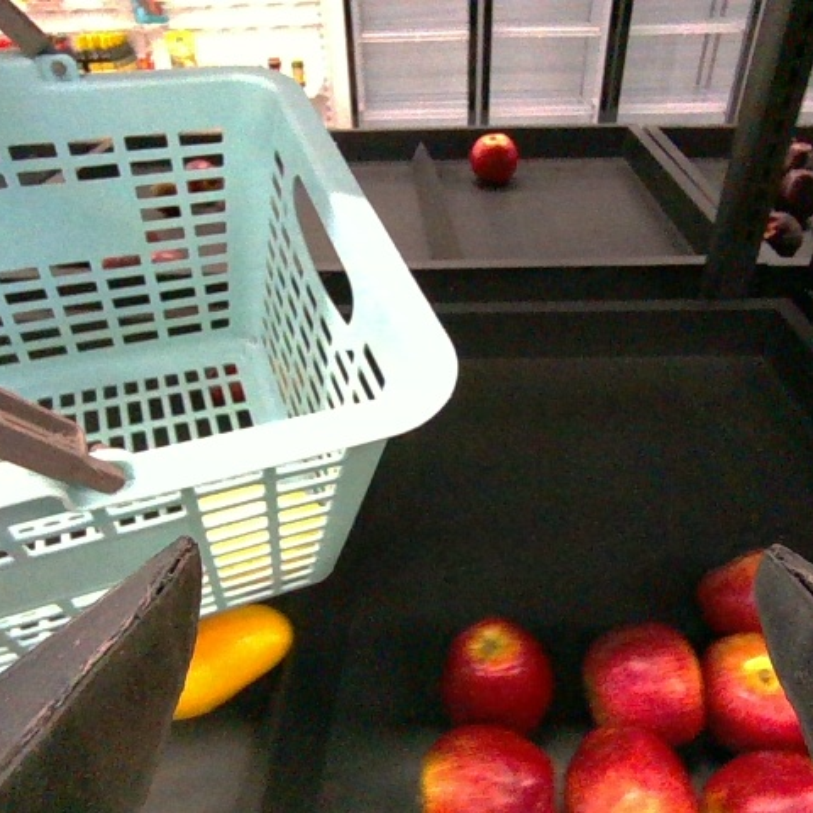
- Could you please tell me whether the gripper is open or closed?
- The gripper is open.
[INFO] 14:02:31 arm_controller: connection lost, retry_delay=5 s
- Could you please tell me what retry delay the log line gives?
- The retry delay is 5 s.
- Starting from the current fingertip position, how should the arm move in the gripper frame to reach the red apples at pixel (641, 678)? No need to be exact.
- 13 cm right, 28 cm down, 21 cm forward.
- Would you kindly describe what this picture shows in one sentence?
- A gripper is near a light blue-green plastic basket and dark trays holding red apples and a yellow fruit, with glass-fronted shelves in the background.
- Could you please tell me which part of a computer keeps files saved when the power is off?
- The storage drive
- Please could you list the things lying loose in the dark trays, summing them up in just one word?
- Fruit
